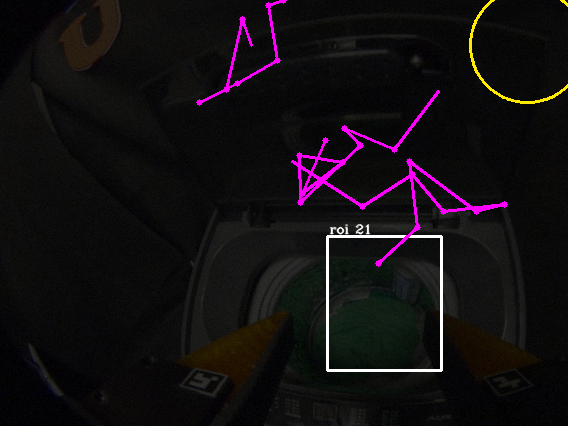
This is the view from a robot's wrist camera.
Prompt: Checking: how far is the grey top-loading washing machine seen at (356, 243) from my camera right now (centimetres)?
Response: 30.6

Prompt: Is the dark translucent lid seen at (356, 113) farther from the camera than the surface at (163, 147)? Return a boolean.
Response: false

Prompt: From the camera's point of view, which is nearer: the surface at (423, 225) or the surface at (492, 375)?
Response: surface at (492, 375)

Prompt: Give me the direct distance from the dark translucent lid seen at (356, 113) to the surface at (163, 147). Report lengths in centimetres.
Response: 67.0

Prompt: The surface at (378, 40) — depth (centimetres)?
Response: 14.0

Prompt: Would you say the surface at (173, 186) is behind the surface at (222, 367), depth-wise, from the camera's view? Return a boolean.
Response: true

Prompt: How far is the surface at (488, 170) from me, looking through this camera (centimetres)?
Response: 19.3

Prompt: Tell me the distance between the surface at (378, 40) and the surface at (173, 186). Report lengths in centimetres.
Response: 84.4

